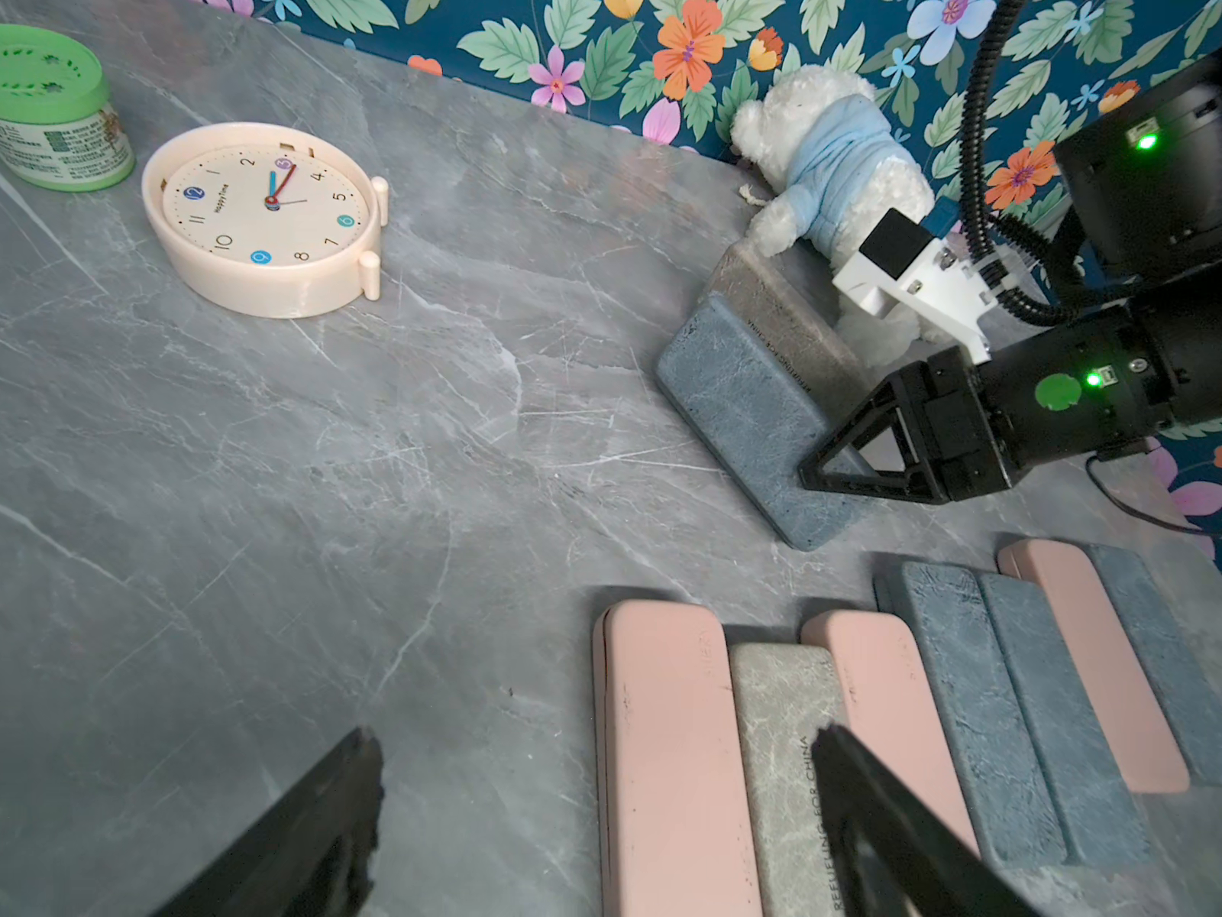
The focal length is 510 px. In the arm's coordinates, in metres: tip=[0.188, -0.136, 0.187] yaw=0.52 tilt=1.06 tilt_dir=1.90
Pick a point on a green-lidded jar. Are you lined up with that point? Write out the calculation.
Green-lidded jar: at (29, 81)
Spot straight below the gripper: (484, 785)
Gap right in the image ~ -0.292 m
Gap up in the image ~ 0.309 m
Image right, in the arm's axes = (cos(yaw), sin(yaw)) = (cos(0.52), sin(0.52)) = (0.868, 0.497)
Image up, in the arm's axes = (-sin(yaw), cos(yaw)) = (-0.497, 0.868)
Move = gap right * image right + gap up * image up = -0.292 * (0.868, 0.497) + 0.309 * (-0.497, 0.868) = (-0.407, 0.123) m
New position = tip + move = (0.188, -0.136) + (-0.407, 0.123) = (-0.219, -0.013) m
Length of the move = sqrt((-0.407)**2 + 0.123**2) = 0.425 m
Lined up (within 0.02 m)? 0.425 >= 0.02, so no
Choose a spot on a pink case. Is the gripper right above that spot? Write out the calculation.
Pink case: at (670, 769)
Spot straight below the gripper: (484, 785)
Gap right in the image ~ 0.081 m
Gap up in the image ~ 0.005 m
Image right, in the arm's axes = (cos(yaw), sin(yaw)) = (cos(0.52), sin(0.52)) = (0.868, 0.497)
Image up, in the arm's axes = (-sin(yaw), cos(yaw)) = (-0.497, 0.868)
Move = gap right * image right + gap up * image up = 0.081 * (0.868, 0.497) + 0.005 * (-0.497, 0.868) = (0.068, 0.045) m
New position = tip + move = (0.188, -0.136) + (0.068, 0.045) = (0.256, -0.091) m
Length of the move = sqrt(0.068**2 + 0.045**2) = 0.082 m
Lined up (within 0.02 m)? 0.082 >= 0.02, so no
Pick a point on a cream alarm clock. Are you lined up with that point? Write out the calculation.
Cream alarm clock: at (268, 215)
Spot straight below the gripper: (484, 785)
Gap right in the image ~ -0.170 m
Gap up in the image ~ 0.281 m
Image right, in the arm's axes = (cos(yaw), sin(yaw)) = (cos(0.52), sin(0.52)) = (0.868, 0.497)
Image up, in the arm's axes = (-sin(yaw), cos(yaw)) = (-0.497, 0.868)
Move = gap right * image right + gap up * image up = -0.170 * (0.868, 0.497) + 0.281 * (-0.497, 0.868) = (-0.287, 0.159) m
New position = tip + move = (0.188, -0.136) + (-0.287, 0.159) = (-0.099, 0.023) m
Length of the move = sqrt((-0.287)**2 + 0.159**2) = 0.328 m
Lined up (within 0.02 m)? 0.328 >= 0.02, so no
